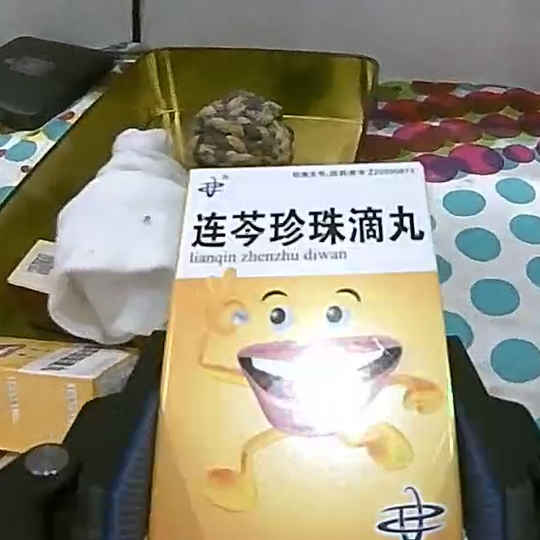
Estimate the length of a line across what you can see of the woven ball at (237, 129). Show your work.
Real size ≈ 5.5 cm
Edge pixels: (188, 129), (292, 129)
Size in pixels = 292 - 188 = 104 px
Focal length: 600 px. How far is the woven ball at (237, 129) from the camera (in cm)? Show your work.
Depth = focal length * real size / size in pixels = 600 * 5.5 / 104 = 31.7 cm
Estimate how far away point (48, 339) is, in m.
0.248
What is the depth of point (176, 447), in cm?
9.3
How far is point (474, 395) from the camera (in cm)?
9.5
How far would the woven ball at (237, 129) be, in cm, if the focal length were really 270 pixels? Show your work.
Depth = focal length * real size / size in pixels = 270 * 5.5 / 104 = 14.3 cm
